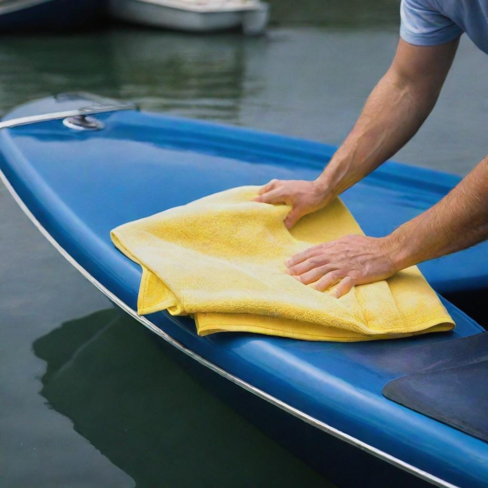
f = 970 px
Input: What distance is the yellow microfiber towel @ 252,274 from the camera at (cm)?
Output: roughly 156.5 cm
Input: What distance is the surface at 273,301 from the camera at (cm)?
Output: roughly 147.8 cm
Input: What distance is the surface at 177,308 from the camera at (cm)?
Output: roughly 149.6 cm
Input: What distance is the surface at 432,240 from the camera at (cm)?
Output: roughly 152.6 cm
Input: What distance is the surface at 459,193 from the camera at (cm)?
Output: roughly 148.0 cm
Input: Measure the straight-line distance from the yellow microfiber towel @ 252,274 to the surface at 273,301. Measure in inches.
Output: roughly 4.0 in
